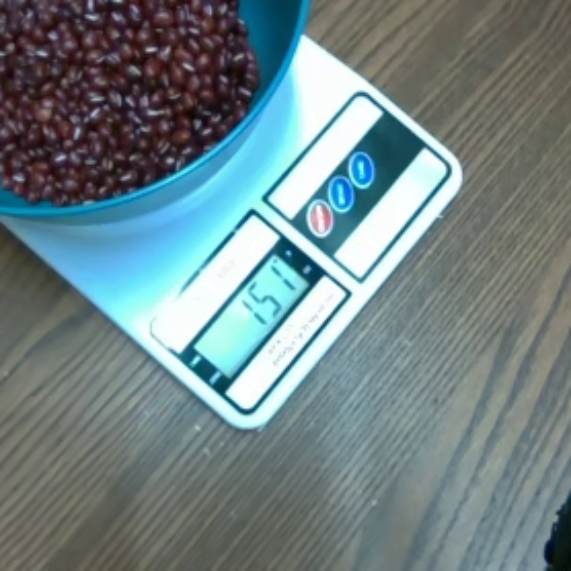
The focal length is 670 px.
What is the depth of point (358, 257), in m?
0.28
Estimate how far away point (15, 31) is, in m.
0.27
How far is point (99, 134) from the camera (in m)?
0.26
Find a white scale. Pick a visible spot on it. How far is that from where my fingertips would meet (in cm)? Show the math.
Where the fingertips would meet: at (244, 511), depth ~ 9.5 cm
White scale: at (233, 276), depth ~ 28.0 cm
Ahead = object depth - fingertip depth = 28.0 - 9.5 = 18.5 cm
Right of the fingertips ~ -0.7 cm
Down from the fingertips ~ -3.3 cm
Total distance = sqrt(ahead**2 + right**2 + down**2) = sqrt(18.5**2 + (-0.7)**2 + (-3.3)**2) = 18.8 cm
